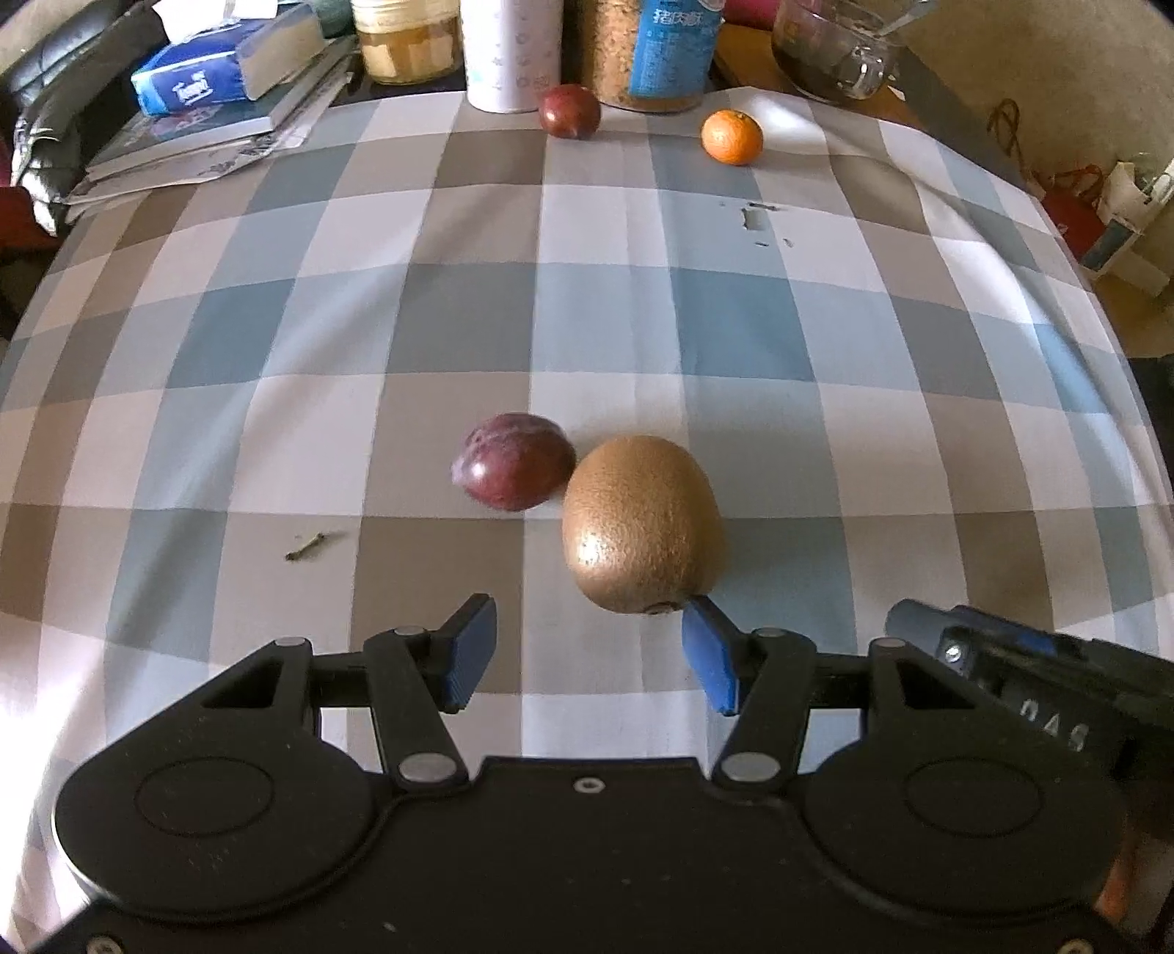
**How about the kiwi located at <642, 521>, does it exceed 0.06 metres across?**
No.

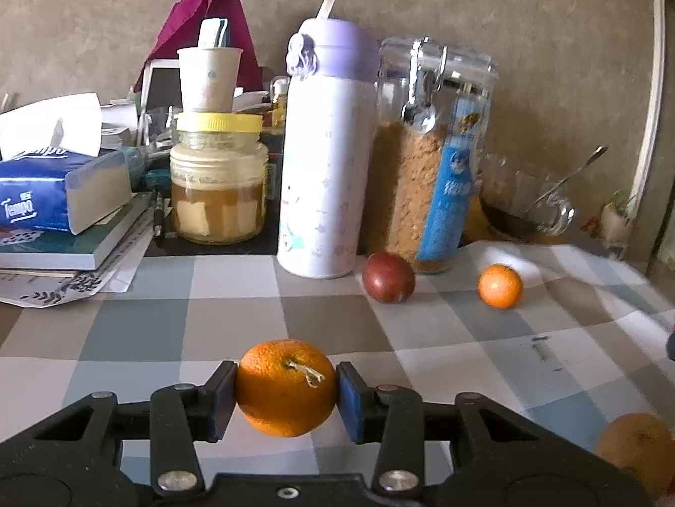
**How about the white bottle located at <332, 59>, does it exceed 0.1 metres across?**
No.

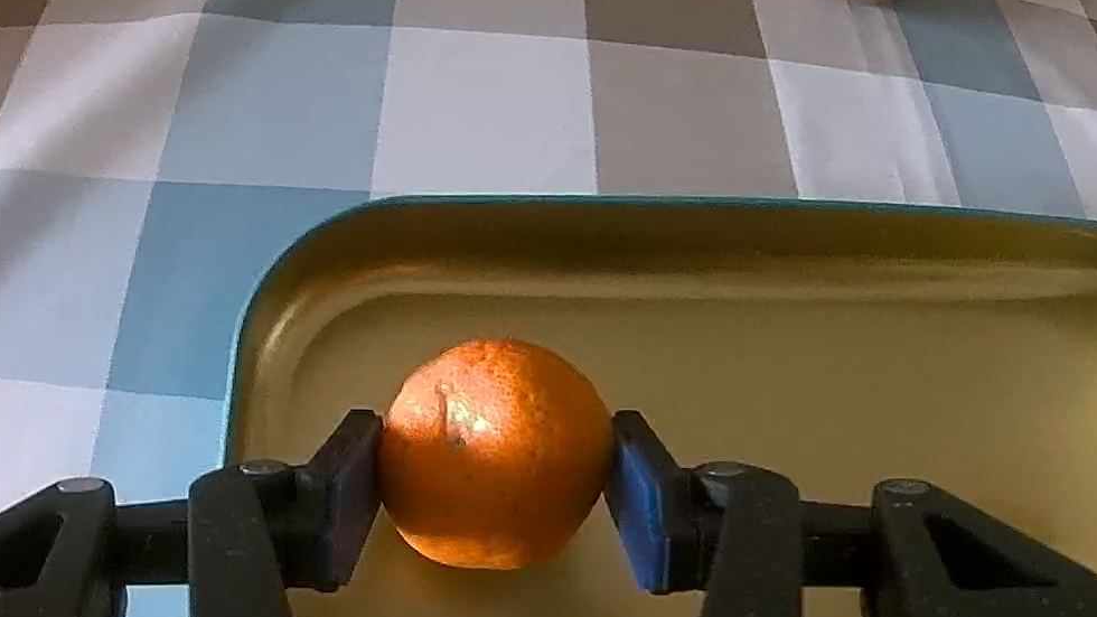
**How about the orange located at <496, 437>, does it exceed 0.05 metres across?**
No.

